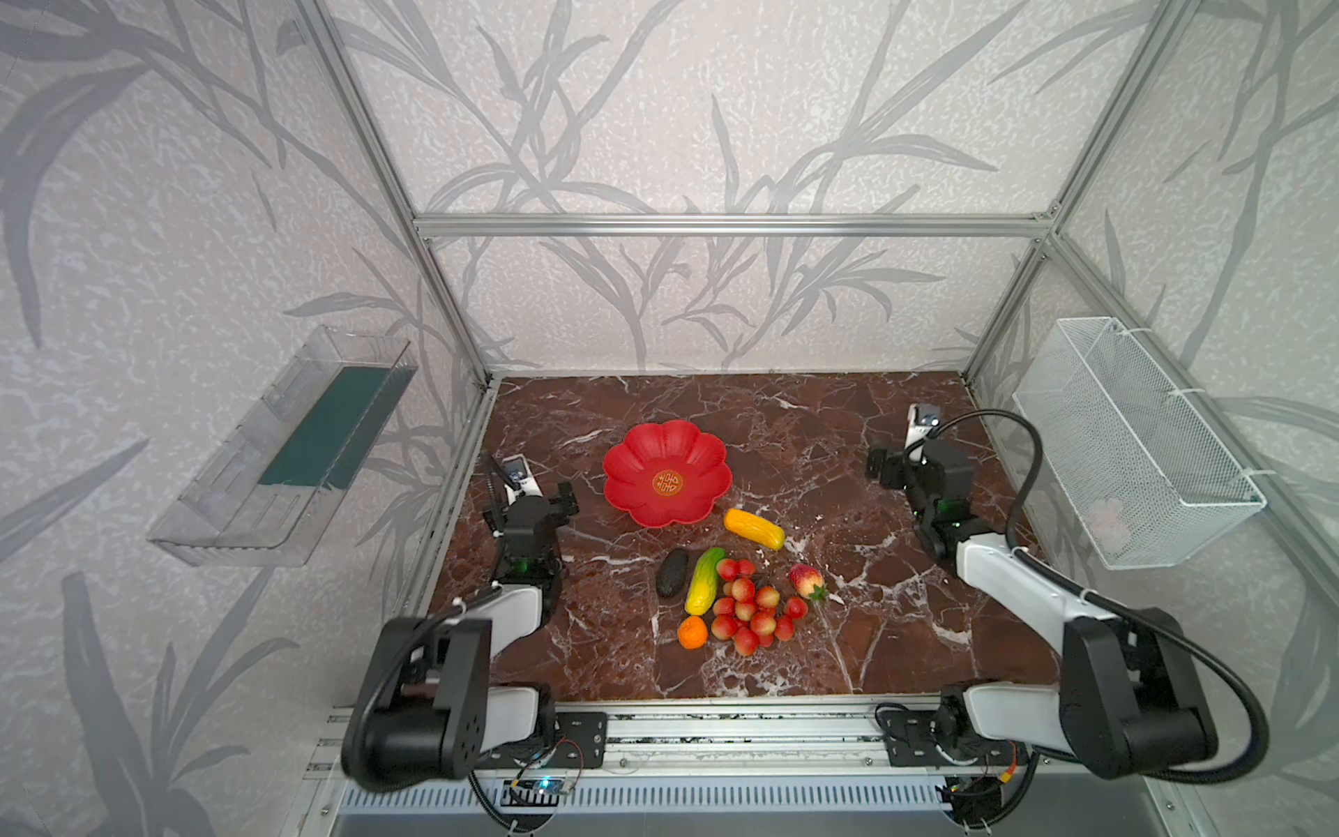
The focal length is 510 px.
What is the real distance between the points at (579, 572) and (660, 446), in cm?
30.0
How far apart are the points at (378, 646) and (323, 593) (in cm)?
43.0
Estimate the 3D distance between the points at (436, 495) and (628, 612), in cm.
50.5
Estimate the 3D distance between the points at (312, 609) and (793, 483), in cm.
82.4
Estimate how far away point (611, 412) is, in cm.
117.1
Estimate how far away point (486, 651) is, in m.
0.473
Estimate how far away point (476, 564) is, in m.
0.937
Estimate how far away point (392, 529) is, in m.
0.934
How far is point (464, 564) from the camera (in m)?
0.937
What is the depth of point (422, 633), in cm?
48.4
